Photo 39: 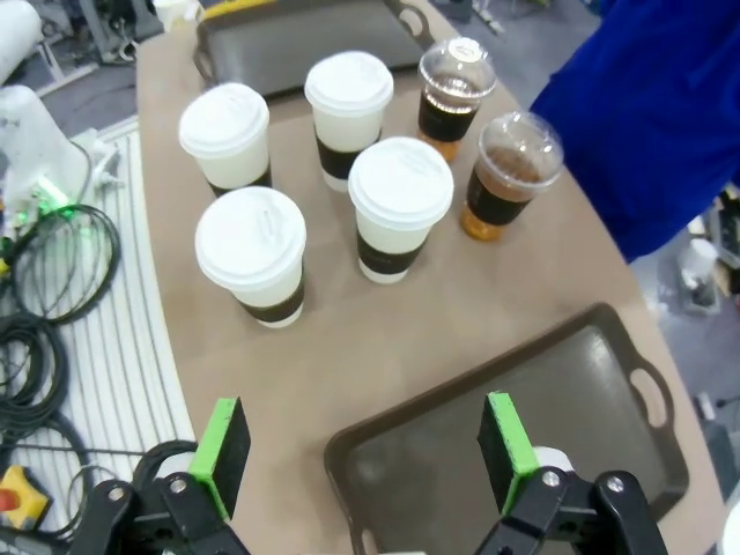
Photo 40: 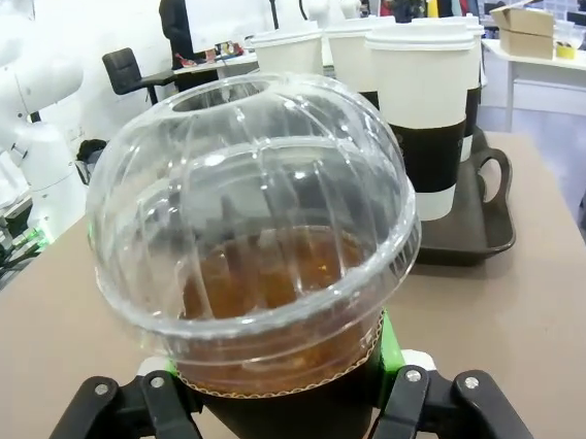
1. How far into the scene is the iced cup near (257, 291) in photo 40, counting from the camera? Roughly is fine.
3 inches or so.
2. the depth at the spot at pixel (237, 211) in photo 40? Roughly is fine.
Its depth is about 3 inches.
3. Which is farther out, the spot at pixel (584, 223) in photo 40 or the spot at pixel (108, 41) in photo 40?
the spot at pixel (108, 41) in photo 40
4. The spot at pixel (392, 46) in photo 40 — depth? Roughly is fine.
Somewhere near 10 inches.
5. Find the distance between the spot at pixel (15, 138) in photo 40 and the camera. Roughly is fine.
Around 21 inches.
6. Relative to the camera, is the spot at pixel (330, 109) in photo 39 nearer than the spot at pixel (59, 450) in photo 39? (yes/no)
Yes
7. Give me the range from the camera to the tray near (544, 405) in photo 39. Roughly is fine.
It's 17 inches away.
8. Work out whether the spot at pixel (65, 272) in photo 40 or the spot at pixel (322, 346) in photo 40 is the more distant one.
The spot at pixel (65, 272) in photo 40 is deeper.
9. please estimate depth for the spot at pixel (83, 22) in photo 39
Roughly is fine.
63 inches or so.
